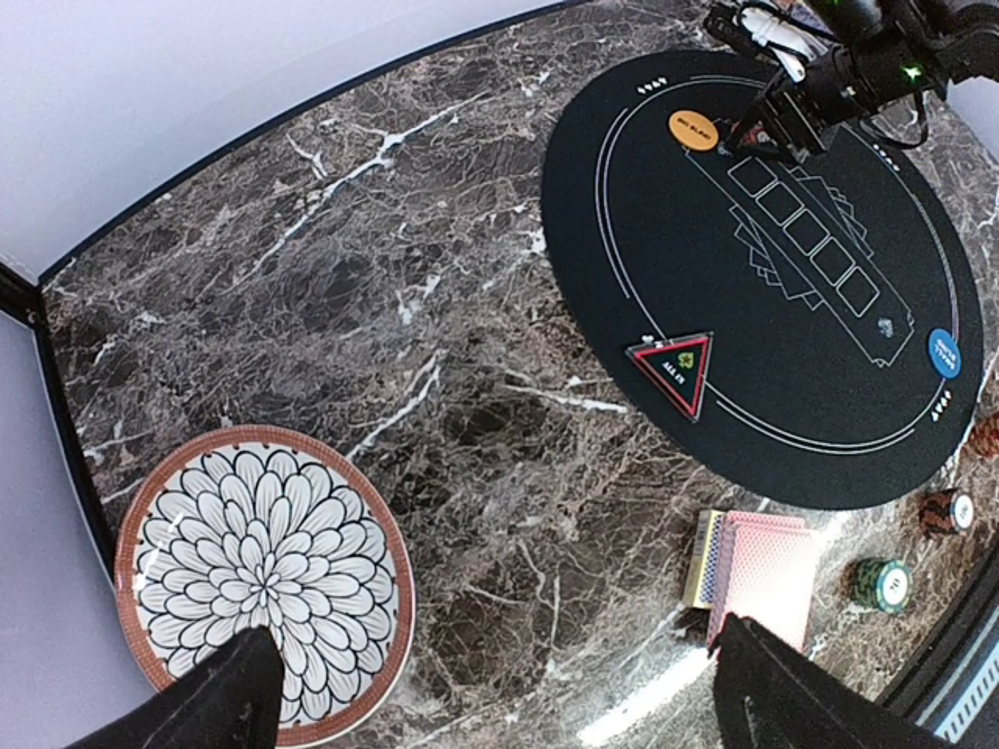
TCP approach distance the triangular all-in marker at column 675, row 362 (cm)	28.0
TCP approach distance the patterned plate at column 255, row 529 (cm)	18.9
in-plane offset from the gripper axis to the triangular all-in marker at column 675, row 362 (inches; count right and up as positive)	+5.2, -2.1
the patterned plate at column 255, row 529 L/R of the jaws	left
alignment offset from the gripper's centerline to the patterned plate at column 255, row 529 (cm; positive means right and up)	-15.5, -13.5
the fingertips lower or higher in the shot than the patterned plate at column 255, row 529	lower
